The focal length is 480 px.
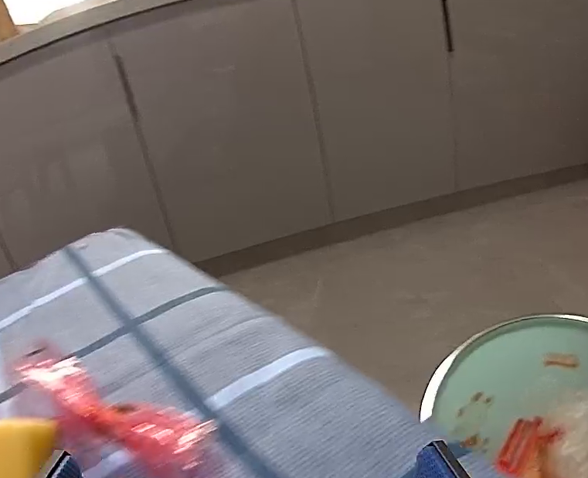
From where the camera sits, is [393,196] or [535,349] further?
[393,196]

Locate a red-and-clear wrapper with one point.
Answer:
(127,428)

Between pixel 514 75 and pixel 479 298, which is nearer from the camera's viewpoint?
pixel 479 298

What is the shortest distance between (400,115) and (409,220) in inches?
12.53

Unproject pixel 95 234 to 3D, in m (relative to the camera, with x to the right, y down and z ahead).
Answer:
(-0.205, -0.009, 0.468)

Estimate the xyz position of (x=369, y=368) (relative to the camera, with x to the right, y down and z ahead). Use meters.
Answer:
(0.155, 0.255, 0.927)

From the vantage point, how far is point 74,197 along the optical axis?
1.072m

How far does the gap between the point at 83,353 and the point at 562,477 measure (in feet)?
1.336

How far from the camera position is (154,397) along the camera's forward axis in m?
0.248

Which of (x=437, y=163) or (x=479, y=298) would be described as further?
(x=437, y=163)

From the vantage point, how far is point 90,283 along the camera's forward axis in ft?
1.238

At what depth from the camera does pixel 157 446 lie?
0.197m

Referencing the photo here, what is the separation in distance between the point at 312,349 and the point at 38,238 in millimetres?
1038

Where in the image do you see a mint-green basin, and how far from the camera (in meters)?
(497,359), 0.400 meters

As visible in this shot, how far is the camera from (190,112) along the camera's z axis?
3.538 ft

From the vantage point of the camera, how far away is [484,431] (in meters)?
0.435

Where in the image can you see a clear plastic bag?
[586,448]

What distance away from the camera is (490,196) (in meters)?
1.436

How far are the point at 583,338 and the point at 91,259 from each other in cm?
46.0

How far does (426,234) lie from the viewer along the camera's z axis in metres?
1.340
